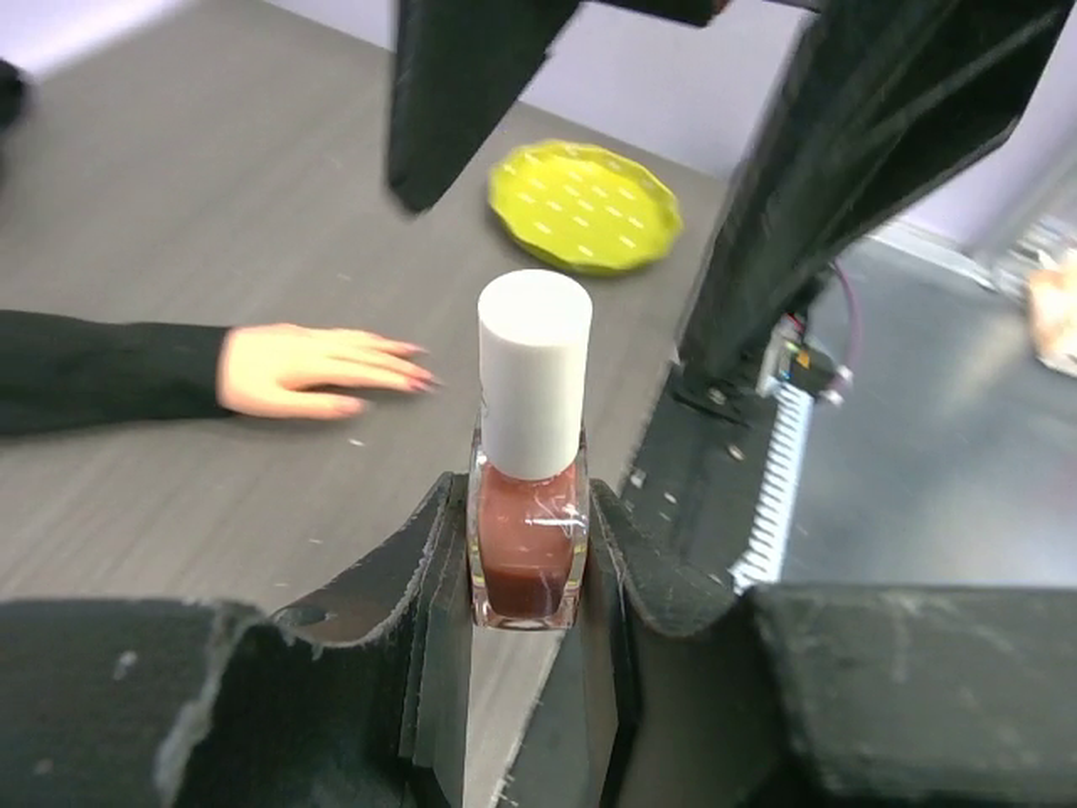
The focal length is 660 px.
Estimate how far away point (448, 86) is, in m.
0.145
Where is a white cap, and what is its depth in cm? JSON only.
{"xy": [532, 310], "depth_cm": 8.7}
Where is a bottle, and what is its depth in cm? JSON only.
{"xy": [529, 492], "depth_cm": 10.6}
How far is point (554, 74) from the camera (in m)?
0.788
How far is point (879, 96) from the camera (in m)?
0.098
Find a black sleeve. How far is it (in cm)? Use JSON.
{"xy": [73, 374], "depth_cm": 42.6}
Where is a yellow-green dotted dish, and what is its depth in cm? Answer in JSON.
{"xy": [584, 209], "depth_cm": 68.0}
